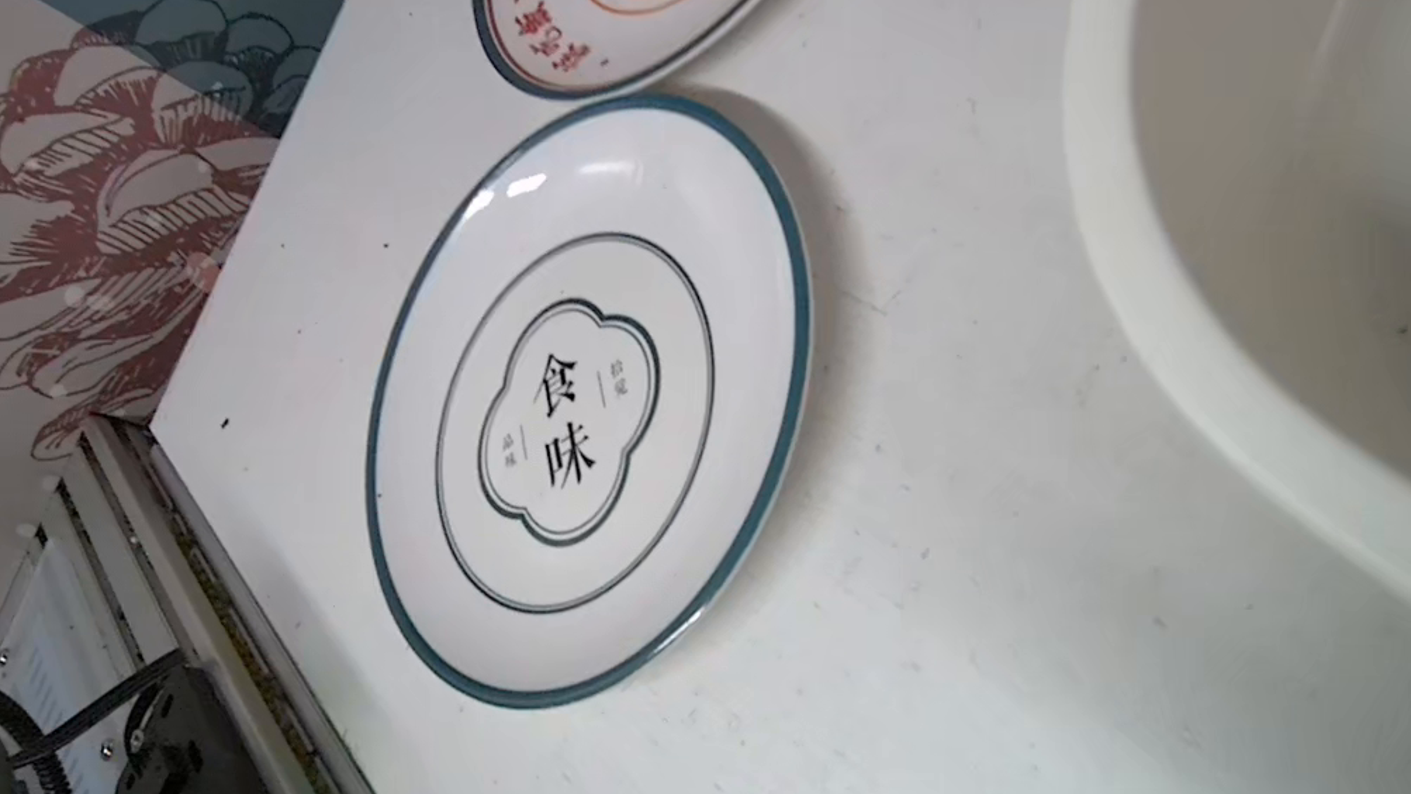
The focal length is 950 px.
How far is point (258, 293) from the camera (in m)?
0.462
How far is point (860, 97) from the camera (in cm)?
26.7
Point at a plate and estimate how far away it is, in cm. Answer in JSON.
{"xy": [594, 359], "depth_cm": 30.7}
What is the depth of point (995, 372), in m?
0.223
